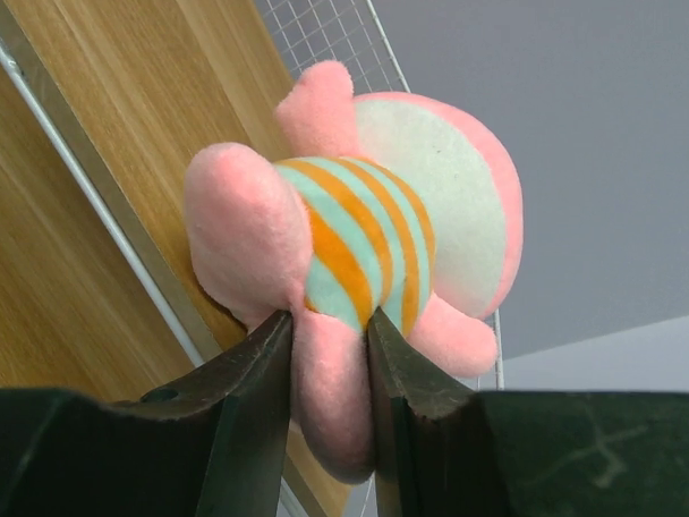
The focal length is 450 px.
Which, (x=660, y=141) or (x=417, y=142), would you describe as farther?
(x=660, y=141)

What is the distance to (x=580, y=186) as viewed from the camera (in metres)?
0.431

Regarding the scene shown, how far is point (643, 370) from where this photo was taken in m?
0.480

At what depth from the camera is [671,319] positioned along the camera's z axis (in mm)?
500

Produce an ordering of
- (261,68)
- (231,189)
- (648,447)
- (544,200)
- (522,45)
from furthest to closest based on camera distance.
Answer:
(544,200)
(522,45)
(261,68)
(231,189)
(648,447)

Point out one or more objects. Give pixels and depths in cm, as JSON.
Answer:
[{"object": "pink toy", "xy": [360, 238], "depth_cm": 13.0}, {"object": "shelf", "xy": [145, 102], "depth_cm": 16.6}]

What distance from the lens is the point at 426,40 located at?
39.0cm

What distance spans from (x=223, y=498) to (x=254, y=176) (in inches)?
2.78

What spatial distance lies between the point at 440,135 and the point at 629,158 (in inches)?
13.30

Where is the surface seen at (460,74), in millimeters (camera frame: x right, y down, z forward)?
(105, -166, 399)

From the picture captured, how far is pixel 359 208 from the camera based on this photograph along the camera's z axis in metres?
0.134

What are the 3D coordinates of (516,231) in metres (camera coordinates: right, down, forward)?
(0.069, -0.011, 0.178)

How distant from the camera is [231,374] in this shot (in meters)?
0.086

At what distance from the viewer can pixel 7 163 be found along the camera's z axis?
0.924 feet

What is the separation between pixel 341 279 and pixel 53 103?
0.106 m

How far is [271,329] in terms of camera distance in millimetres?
115

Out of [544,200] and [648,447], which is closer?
[648,447]

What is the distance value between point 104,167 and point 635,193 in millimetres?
461
